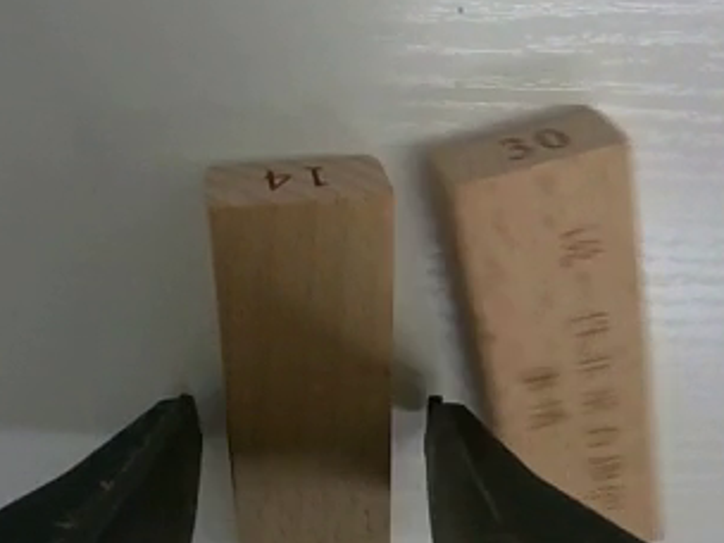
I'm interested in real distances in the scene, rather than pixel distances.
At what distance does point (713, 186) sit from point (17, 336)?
0.108 m

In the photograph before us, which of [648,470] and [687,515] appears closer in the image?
[648,470]

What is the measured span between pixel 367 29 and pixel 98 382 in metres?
0.067

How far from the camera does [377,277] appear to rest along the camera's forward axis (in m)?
0.127

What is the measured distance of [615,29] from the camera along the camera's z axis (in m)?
0.130

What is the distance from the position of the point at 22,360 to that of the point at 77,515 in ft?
0.178

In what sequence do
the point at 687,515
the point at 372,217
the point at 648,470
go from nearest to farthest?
the point at 372,217
the point at 648,470
the point at 687,515

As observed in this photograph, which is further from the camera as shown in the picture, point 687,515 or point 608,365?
point 687,515

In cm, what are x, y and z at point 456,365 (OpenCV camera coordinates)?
(1.5, 1.5, 15.2)

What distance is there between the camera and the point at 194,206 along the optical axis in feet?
0.436

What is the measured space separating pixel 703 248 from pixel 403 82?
0.057m

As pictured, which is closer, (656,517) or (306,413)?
(306,413)

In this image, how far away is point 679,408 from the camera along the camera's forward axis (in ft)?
0.535

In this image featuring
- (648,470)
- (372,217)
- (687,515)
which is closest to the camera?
(372,217)

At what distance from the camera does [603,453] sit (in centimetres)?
14.7

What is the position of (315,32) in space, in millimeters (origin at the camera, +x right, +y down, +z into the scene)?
(-6, -32, 124)

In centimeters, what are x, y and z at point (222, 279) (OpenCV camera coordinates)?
(-1.8, 0.1, 12.3)

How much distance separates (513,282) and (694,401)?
53 mm

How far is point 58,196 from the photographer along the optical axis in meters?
0.129

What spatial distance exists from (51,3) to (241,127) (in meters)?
0.029

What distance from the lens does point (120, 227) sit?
0.133 meters

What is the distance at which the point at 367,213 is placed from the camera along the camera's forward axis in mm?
123

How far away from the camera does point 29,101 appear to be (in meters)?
0.123
